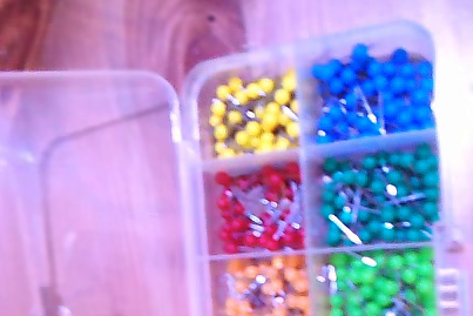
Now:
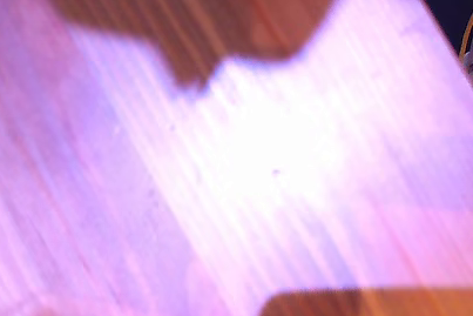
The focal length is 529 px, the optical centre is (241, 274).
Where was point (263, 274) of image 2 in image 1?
out of view
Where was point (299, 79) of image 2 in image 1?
out of view
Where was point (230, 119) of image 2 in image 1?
out of view
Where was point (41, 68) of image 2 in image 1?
out of view
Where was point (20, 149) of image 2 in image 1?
out of view
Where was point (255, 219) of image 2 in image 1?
out of view
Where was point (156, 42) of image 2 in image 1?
out of view
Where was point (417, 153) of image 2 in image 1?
out of view
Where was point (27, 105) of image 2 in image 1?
out of view
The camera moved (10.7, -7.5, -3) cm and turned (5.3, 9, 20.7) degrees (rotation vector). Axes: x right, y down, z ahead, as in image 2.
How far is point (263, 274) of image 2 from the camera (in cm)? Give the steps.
Match in image 1: out of view, so can't triangulate
Depth by eye ≈ 15.2 cm
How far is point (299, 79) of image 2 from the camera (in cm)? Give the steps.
Match in image 1: out of view, so can't triangulate
Depth by eye ≈ 14.6 cm
